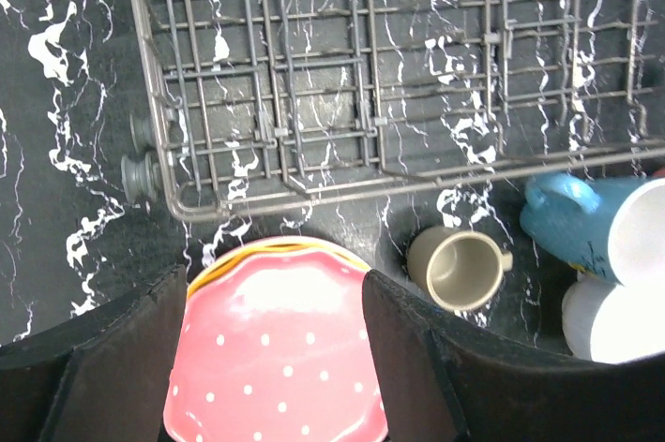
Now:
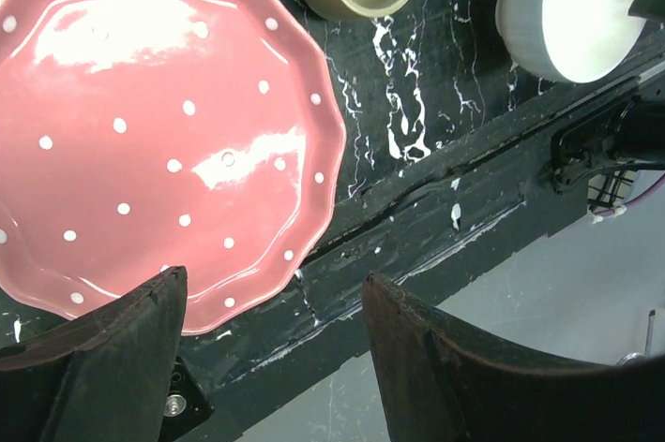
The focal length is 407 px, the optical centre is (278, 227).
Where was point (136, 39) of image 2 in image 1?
[293, 294]
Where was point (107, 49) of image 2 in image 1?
[274, 297]
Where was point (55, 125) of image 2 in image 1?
[229, 332]
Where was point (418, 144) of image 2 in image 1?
hidden
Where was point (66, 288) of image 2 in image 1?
[195, 431]
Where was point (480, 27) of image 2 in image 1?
[547, 310]
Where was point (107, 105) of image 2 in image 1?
[261, 327]
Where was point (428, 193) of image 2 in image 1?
hidden
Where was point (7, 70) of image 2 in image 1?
[217, 300]
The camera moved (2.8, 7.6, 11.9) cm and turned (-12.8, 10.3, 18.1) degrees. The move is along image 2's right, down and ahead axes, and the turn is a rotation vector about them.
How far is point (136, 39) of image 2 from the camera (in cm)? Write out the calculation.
In image 1: (293, 294)
Lens distortion: small
With the camera's turn undone = (293, 294) rotated by (12.8, -10.3, -18.1) degrees = (226, 207)
Disparity in y = 207 - 39 = 168 px
Pixels from centre = 207 - 227 = -20 px
Depth = (focal length * move down - pixels from centre * move ahead) / disparity = (407 * 7.6 - (-20) * 11.9) / 168 = (3093.2 - (-238)) / 168 = 3331.2 / 168 = 19.8 cm
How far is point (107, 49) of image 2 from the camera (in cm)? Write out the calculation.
In image 1: (274, 297)
Lens distortion: small
With the camera's turn undone = (274, 297) rotated by (12.8, -10.3, -18.1) degrees = (209, 216)
Disparity in y = 216 - 49 = 167 px
Pixels from centre = 216 - 227 = -11 px
Depth = (focal length * move down - pixels from centre * move ahead) / disparity = (407 * 7.6 - (-11) * 11.9) / 167 = (3093.2 - (-130.9)) / 167 = 3224.1 / 167 = 19.3 cm
